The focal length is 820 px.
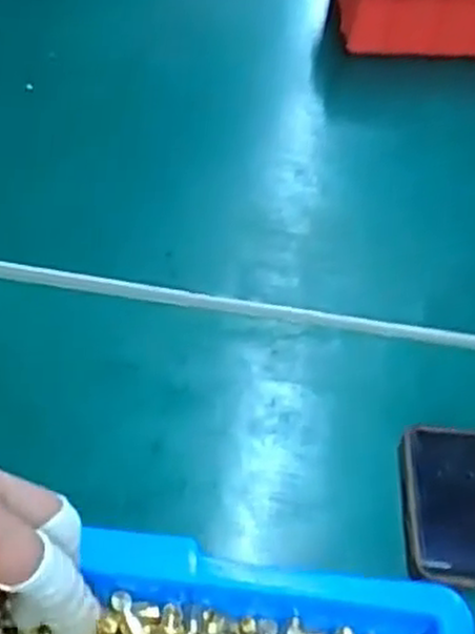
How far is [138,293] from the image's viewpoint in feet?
1.405

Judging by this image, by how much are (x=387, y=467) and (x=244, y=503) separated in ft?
0.228

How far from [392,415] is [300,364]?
52mm

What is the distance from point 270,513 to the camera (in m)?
0.370

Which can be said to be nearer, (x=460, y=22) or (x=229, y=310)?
(x=229, y=310)

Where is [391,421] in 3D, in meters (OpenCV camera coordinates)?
(0.073, 0.050, 0.398)

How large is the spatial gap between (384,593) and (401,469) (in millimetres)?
87

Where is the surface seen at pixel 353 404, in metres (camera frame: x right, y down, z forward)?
(0.057, 0.044, 0.408)

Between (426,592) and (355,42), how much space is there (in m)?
0.389

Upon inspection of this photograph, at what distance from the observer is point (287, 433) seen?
393mm

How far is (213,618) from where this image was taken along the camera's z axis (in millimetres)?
308

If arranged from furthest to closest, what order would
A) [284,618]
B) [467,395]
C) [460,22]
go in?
[460,22], [467,395], [284,618]

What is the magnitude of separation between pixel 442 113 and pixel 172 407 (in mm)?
349

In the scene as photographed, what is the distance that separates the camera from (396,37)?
569mm

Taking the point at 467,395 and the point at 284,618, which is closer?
the point at 284,618

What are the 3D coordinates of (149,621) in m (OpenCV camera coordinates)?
(-0.033, 0.116, 0.302)

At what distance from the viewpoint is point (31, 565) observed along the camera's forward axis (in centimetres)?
24.3

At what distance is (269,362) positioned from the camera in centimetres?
41.3

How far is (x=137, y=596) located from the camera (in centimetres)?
30.5

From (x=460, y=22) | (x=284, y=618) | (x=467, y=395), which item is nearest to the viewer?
(x=284, y=618)

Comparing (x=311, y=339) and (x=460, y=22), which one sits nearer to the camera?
(x=311, y=339)

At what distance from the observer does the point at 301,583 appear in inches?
11.87

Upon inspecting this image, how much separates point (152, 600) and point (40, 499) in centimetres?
7.2
